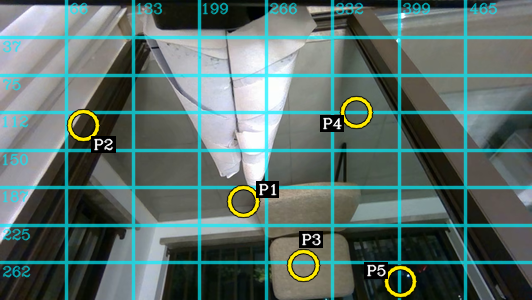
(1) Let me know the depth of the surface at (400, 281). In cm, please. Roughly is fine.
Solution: 188 cm.
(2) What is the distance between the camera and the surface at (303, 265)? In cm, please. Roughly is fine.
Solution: 175 cm.
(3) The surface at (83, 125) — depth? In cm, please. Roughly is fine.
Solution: 73 cm.
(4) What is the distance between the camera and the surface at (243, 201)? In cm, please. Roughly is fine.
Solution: 217 cm.
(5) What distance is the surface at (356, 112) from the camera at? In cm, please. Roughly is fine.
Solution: 160 cm.
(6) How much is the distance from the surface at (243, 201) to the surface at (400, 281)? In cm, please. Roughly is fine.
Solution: 128 cm.
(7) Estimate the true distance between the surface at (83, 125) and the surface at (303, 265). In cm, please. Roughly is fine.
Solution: 154 cm.
